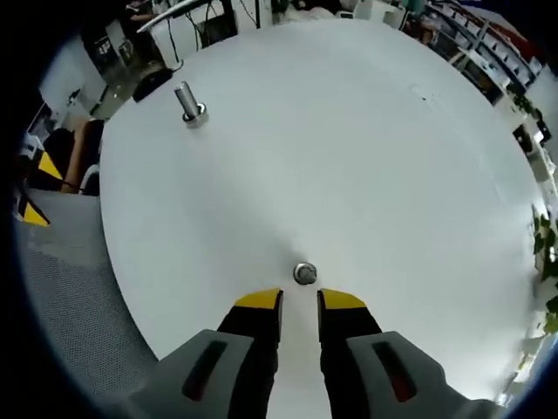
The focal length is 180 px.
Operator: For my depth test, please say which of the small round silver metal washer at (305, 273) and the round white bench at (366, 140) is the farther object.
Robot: round white bench
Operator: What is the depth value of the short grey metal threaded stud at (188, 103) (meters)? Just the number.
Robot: 0.177
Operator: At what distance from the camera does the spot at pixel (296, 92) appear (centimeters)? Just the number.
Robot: 22.7
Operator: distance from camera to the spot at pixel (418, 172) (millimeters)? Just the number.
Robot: 190
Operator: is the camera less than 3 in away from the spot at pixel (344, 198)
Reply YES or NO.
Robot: NO.
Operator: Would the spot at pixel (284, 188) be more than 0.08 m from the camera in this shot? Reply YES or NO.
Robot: YES.
